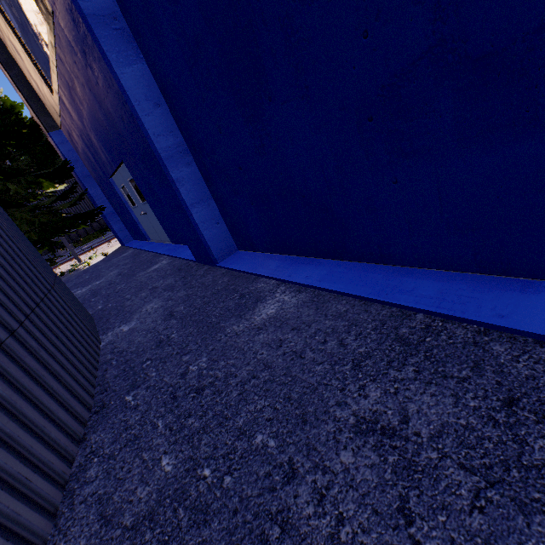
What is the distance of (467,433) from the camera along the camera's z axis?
4.14 feet

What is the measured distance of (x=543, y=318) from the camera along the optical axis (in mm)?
1558

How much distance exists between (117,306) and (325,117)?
15.7 feet

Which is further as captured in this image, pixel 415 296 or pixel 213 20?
pixel 213 20

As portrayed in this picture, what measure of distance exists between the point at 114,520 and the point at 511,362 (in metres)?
2.38

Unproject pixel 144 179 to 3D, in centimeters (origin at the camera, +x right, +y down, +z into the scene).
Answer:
(-314, -228, 667)

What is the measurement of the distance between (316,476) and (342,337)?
966 millimetres

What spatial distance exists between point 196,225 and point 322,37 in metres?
3.13

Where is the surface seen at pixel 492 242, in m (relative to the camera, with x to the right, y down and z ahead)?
(1.51, -0.21, 1.87)

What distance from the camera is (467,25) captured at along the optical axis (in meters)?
1.40

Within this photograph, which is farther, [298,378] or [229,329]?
[229,329]

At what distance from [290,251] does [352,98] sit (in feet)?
6.63

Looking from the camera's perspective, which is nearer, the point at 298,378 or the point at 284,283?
the point at 298,378

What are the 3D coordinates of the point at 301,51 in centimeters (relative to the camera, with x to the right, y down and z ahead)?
(23, -170, 210)

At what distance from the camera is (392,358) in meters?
1.77

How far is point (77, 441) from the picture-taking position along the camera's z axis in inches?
87.3

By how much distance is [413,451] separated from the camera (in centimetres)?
128

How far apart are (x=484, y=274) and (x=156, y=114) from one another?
4.40 metres

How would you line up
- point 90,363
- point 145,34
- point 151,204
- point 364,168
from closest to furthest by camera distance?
point 364,168
point 90,363
point 145,34
point 151,204

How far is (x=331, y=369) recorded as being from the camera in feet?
6.19

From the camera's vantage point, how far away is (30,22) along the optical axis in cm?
682

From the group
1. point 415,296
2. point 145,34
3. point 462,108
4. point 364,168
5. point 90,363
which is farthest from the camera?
point 145,34

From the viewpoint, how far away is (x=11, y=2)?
7.05m
